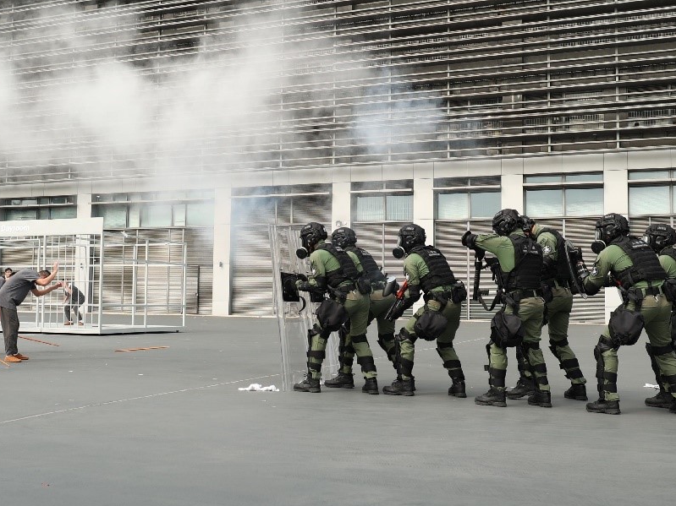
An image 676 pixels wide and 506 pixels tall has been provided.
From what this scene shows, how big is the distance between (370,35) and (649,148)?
10.3 m

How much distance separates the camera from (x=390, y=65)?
2860 centimetres

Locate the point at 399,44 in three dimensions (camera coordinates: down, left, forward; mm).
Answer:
(-7394, -2183, 28719)

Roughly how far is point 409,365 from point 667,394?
2.33 metres

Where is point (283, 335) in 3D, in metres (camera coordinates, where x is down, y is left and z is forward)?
(0.83, 0.55, 8.14)

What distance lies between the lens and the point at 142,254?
32385 mm

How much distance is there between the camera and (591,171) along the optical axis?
87.3ft

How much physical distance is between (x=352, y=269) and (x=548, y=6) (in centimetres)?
2207

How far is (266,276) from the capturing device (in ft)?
98.7

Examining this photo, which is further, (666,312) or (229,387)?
(229,387)

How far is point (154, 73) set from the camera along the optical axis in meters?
30.6

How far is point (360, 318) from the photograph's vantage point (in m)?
8.11

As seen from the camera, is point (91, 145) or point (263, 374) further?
point (91, 145)

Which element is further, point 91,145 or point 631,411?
point 91,145

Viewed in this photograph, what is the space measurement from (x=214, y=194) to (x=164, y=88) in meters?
4.38

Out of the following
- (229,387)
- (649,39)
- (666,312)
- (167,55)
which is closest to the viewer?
(666,312)

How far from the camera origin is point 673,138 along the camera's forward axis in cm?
2603

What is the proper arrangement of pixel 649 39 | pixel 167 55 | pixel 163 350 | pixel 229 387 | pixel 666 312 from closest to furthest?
pixel 666 312 < pixel 229 387 < pixel 163 350 < pixel 649 39 < pixel 167 55

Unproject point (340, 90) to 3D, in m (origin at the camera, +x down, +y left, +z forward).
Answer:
(-5.76, -0.09, 28.76)

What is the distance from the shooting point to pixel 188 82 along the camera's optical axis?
1182 inches

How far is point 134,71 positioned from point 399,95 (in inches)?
405

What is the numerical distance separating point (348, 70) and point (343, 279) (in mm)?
21944

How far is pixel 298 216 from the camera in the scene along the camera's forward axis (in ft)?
98.2
